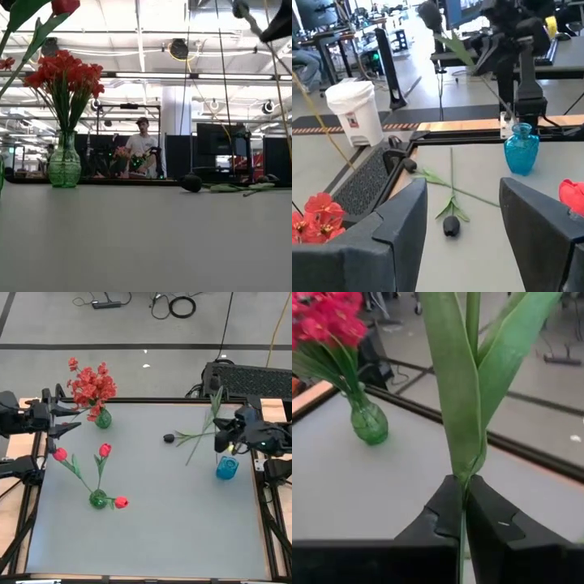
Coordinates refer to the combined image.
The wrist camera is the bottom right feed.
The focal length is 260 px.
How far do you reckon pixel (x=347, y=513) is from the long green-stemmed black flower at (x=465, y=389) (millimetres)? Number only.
436
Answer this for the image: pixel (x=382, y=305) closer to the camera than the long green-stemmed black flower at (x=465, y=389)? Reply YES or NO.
NO
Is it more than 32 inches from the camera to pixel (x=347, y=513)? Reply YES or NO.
NO
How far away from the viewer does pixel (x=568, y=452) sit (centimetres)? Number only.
145.7
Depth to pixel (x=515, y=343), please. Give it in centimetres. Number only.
9.6
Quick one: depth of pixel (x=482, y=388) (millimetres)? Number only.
98
